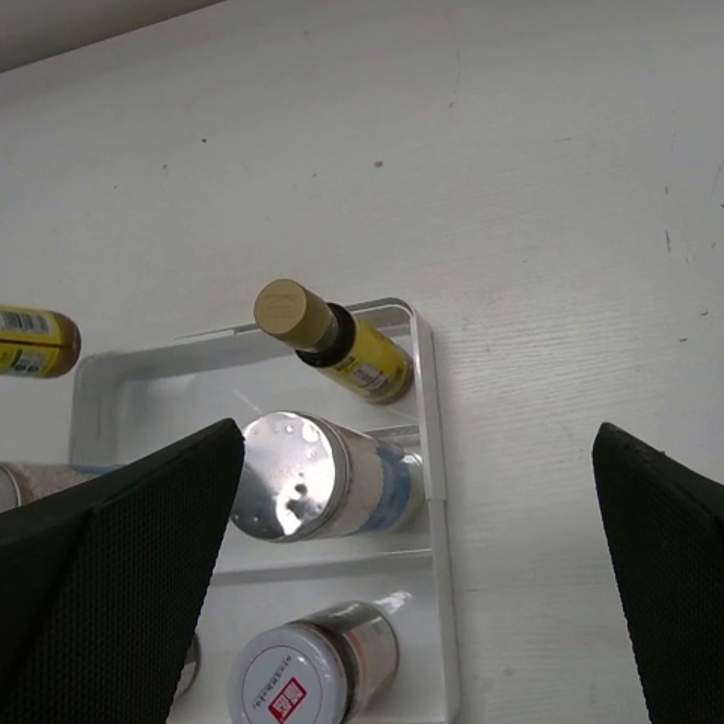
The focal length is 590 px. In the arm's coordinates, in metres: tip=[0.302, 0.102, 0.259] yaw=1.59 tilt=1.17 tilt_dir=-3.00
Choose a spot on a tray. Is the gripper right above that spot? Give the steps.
Tray: at (141, 400)
Going straight down, the gripper lands at: (533, 494)
Gap right in the image ~ -0.306 m
Gap up in the image ~ 0.074 m
Image right, in the arm's axes = (cos(yaw), sin(yaw)) = (cos(1.59), sin(1.59)) = (-0.019, 1.000)
Image up, in the arm's axes = (-sin(yaw), cos(yaw)) = (-1.000, -0.019)
Move = gap right * image right + gap up * image up = -0.306 * (-0.019, 1.000) + 0.074 * (-1.000, -0.019) = (-0.068, -0.307) m
New position = tip + move = (0.302, 0.102) + (-0.068, -0.307) = (0.234, -0.205) m
Distance to move = sqrt((-0.068)**2 + (-0.307)**2) = 0.314 m
Lined up (within 0.02 m)? 0.314 >= 0.02, so no
